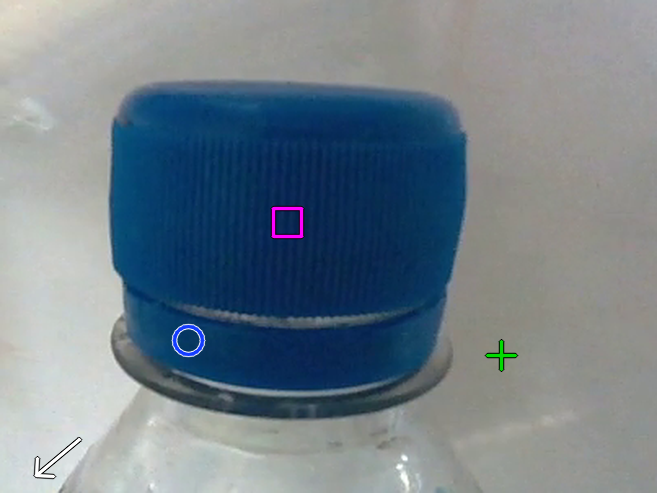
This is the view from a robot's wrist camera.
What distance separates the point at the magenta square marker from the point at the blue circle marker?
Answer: 15 mm
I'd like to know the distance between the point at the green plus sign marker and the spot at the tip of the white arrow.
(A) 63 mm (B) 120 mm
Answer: B
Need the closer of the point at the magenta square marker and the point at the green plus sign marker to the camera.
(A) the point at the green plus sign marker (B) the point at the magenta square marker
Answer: B
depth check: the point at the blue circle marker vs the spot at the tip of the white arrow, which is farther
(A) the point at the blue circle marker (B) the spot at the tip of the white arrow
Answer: B
